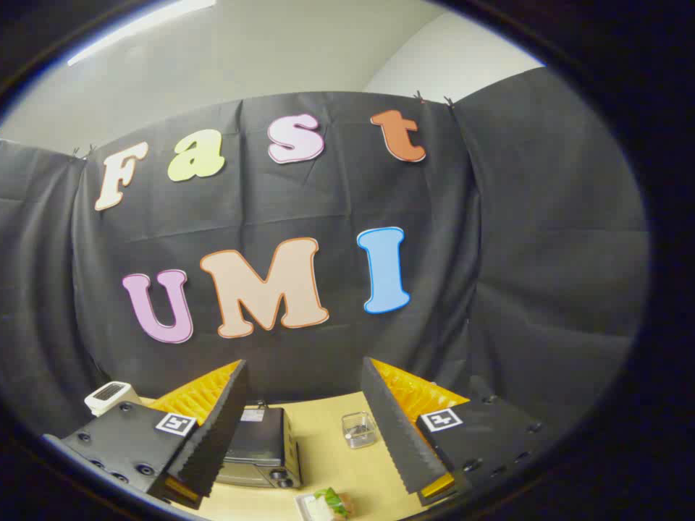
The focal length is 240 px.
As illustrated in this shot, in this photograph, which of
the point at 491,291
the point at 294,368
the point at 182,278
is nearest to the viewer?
the point at 182,278

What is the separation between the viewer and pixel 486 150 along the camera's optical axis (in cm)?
75.6

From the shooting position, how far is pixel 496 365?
72.7 cm

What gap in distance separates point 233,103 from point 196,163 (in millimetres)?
345

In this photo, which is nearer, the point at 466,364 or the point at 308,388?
the point at 308,388

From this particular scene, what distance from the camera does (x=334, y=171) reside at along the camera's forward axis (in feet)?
2.401

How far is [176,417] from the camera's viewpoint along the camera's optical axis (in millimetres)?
50

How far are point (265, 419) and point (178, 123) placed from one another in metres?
1.181

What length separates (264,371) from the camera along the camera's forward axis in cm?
68.0

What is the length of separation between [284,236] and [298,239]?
4.3 cm

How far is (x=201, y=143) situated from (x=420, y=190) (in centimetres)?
82.1

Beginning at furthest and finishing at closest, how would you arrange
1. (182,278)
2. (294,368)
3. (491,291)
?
(491,291) > (294,368) > (182,278)

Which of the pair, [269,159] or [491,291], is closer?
[269,159]

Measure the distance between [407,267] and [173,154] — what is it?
3.183 feet

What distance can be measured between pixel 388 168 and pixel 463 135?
487 millimetres

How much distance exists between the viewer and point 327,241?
0.720 metres

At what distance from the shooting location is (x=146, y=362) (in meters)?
0.577

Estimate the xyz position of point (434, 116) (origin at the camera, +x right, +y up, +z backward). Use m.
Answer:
(0.428, 0.741, -0.831)

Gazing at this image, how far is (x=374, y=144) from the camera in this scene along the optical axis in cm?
76.8

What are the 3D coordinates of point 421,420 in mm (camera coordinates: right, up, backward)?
(31, -67, -66)

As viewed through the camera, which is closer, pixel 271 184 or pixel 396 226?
pixel 271 184

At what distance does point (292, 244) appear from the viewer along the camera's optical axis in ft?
2.270

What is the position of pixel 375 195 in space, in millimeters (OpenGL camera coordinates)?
(98, 246, -762)
